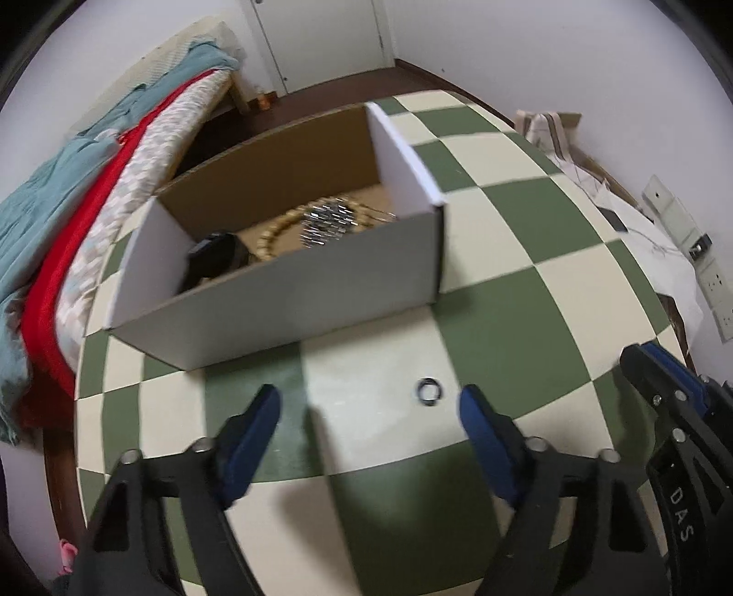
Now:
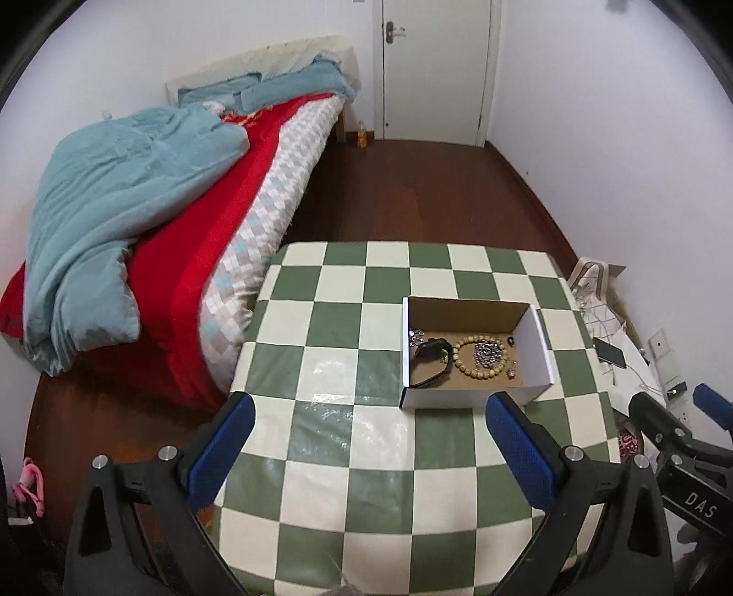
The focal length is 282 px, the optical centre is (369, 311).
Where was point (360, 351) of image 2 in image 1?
hidden
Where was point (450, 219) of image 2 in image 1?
hidden
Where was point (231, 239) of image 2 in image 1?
[82, 242]
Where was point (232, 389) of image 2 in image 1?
[75, 397]
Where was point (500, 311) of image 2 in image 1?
[317, 142]
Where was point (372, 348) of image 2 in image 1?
hidden
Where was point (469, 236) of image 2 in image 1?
hidden
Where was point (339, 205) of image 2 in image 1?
hidden
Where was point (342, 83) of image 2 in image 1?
[221, 57]
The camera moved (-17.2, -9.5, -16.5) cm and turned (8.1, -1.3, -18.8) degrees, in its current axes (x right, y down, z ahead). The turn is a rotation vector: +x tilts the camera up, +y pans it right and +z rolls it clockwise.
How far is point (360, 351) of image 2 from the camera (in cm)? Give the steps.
Match in image 1: hidden, so can't triangulate
Depth by eye ≈ 37.3 cm
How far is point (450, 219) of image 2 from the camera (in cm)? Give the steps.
Match in image 1: hidden, so can't triangulate
Depth by eye ≈ 128.1 cm
